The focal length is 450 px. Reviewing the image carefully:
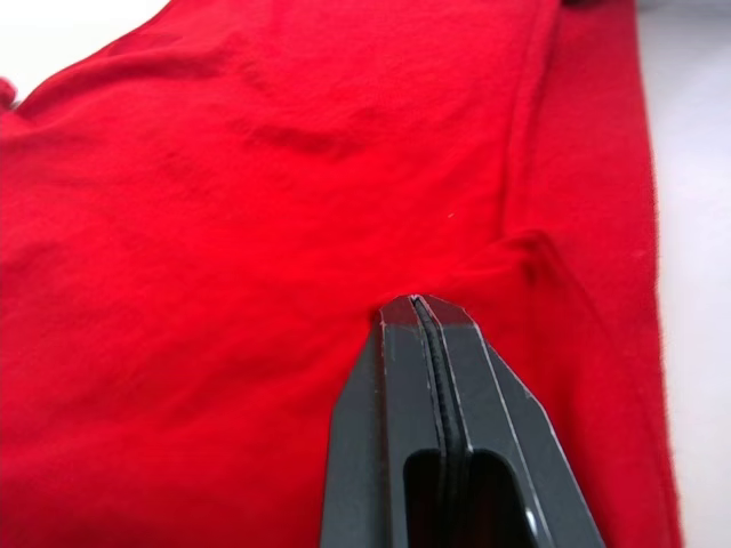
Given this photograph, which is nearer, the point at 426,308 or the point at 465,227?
the point at 426,308

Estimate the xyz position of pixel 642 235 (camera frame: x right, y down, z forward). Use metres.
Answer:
(0.086, -0.012, 0.138)

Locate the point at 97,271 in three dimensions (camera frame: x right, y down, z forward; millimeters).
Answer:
(-103, -1, 172)

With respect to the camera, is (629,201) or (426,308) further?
(629,201)

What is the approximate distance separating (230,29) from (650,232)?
0.22 m

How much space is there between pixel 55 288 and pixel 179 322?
0.06 metres

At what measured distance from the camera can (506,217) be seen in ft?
0.50

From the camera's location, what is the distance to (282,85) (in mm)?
216

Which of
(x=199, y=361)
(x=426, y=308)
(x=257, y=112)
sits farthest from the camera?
(x=257, y=112)

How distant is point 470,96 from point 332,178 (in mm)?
72

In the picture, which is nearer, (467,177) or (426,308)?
(426,308)

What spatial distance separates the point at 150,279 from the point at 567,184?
0.512 ft

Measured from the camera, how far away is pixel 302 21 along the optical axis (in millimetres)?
239

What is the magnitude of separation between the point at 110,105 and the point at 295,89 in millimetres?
95

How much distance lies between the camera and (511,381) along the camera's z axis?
6.5cm

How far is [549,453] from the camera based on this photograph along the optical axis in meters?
0.06

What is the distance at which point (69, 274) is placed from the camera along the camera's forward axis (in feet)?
0.56

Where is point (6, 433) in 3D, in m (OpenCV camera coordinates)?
(-0.113, 0.050, 0.139)

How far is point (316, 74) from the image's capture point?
0.711ft

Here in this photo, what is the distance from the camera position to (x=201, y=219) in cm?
18.3

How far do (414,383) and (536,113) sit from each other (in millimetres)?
158

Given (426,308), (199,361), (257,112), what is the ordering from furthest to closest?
1. (257,112)
2. (199,361)
3. (426,308)

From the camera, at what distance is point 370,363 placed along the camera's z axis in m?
0.07
